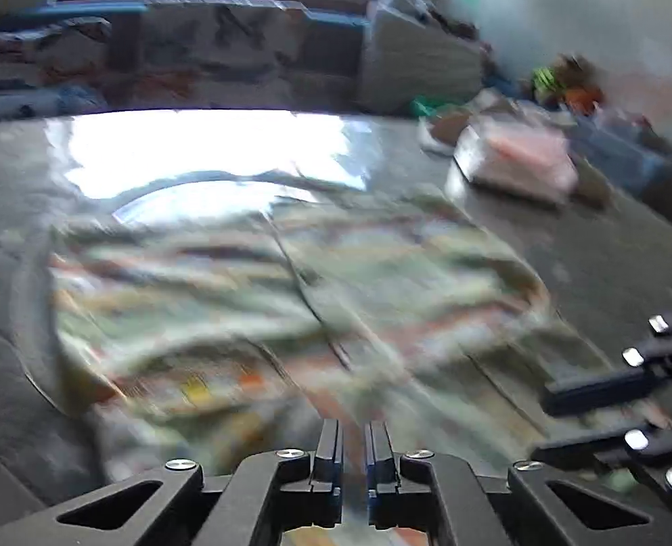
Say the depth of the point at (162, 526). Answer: 6.8 centimetres.
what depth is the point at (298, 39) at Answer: 194.1 centimetres.
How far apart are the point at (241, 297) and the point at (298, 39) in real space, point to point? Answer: 190.7 centimetres.
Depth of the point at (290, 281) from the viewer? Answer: 34.1 centimetres.
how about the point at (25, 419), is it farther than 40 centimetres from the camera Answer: No.
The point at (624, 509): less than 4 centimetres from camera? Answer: No.
